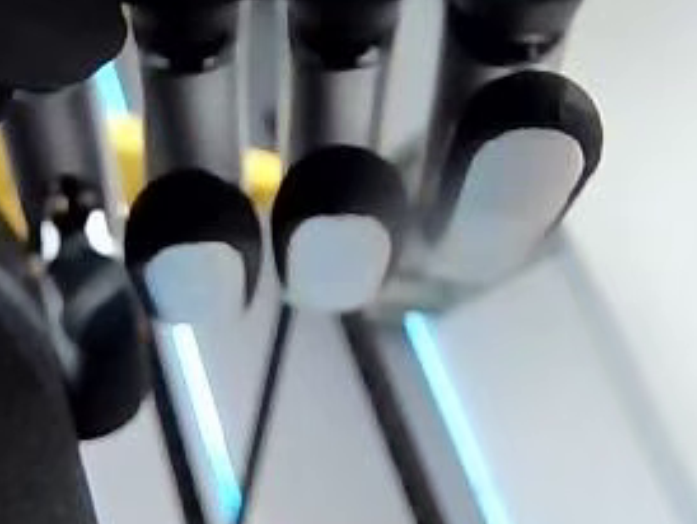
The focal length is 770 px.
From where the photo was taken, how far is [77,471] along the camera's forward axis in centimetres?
9.3

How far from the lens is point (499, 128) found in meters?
0.110

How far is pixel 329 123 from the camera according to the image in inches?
4.78

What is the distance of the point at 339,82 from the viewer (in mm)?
116

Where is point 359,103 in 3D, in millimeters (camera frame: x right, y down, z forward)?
(1, -24, 119)

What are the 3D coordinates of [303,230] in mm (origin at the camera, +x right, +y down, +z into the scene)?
(-7, -5, 117)

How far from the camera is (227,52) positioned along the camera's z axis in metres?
0.113

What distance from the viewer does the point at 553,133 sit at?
110mm

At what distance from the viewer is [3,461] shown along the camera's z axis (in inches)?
3.26

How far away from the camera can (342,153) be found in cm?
12.0

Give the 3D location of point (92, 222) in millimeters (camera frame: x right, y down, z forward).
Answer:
(-38, -6, 112)

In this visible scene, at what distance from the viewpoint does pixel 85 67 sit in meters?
0.071
